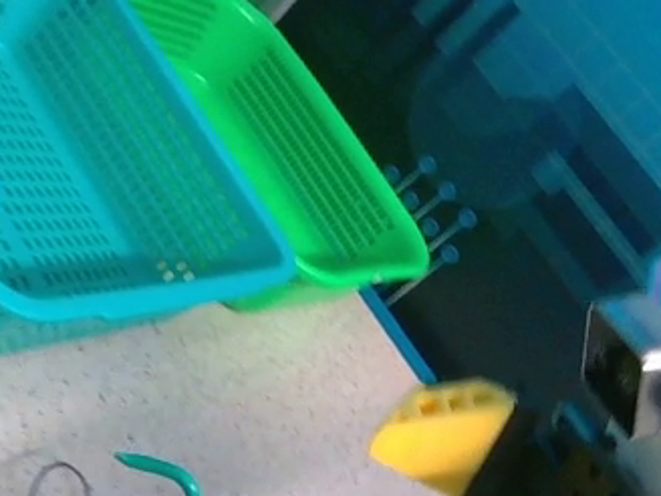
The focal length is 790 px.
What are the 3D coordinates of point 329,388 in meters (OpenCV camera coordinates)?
(-0.001, 0.123, 0.684)

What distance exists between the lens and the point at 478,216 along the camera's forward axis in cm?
83.3

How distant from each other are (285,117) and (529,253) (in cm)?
29.4

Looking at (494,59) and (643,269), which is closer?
(643,269)

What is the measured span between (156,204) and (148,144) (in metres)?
0.047

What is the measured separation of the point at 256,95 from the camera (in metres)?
0.870

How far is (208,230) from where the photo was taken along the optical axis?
1.903 feet

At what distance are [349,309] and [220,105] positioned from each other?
27.0 cm

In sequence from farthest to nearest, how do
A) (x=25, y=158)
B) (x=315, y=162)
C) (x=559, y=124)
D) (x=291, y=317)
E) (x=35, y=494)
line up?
(x=315, y=162)
(x=559, y=124)
(x=291, y=317)
(x=25, y=158)
(x=35, y=494)

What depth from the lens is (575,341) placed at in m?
0.792

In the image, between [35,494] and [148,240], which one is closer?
[35,494]

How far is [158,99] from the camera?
1.981ft

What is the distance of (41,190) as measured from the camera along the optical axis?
1.883 ft

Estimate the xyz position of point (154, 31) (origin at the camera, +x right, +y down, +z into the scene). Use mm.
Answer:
(-177, -216, 798)

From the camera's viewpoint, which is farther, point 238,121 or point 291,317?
point 238,121

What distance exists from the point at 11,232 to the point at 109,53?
0.581 feet

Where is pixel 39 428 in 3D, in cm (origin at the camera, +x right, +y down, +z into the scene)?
(-16.9, 10.5, 44.6)

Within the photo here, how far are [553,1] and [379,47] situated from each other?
0.188 meters

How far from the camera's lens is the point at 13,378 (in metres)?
0.455

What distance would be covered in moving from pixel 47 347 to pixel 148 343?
8.4cm

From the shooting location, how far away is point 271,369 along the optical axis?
2.102 ft

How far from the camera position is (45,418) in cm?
45.3

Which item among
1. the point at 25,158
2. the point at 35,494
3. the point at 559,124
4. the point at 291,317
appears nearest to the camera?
the point at 35,494
